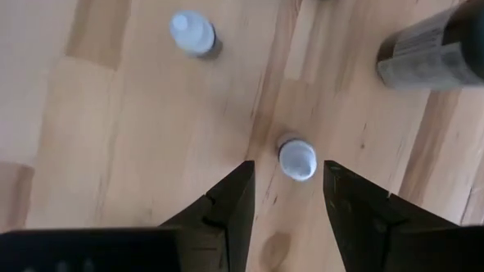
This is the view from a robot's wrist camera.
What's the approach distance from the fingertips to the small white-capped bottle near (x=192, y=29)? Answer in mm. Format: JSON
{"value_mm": 20}
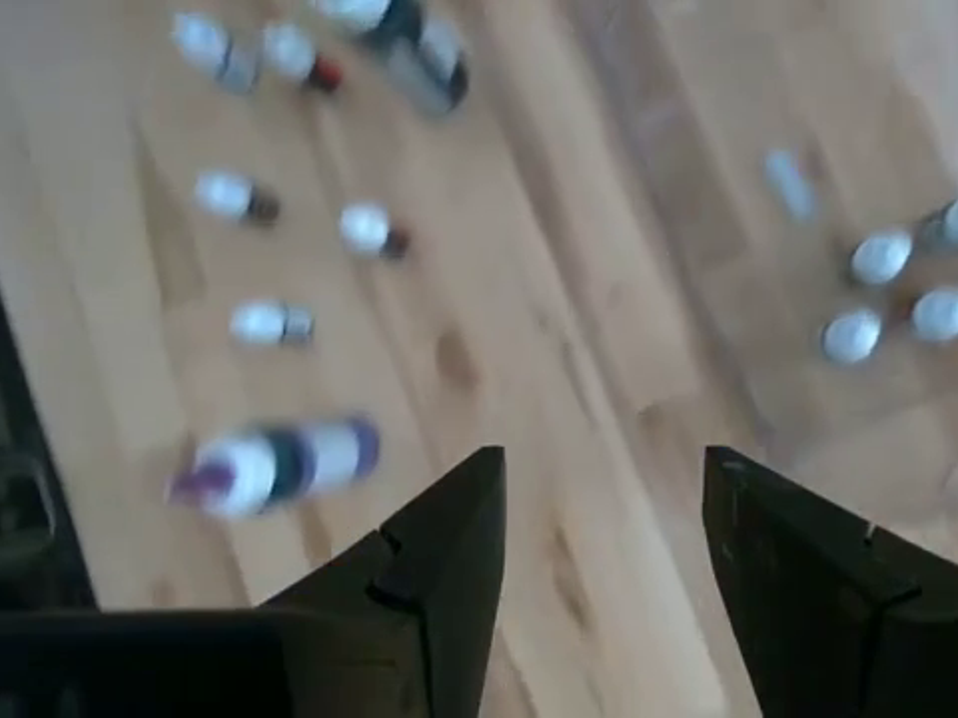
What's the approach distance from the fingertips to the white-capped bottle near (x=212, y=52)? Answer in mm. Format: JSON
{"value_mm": 253}
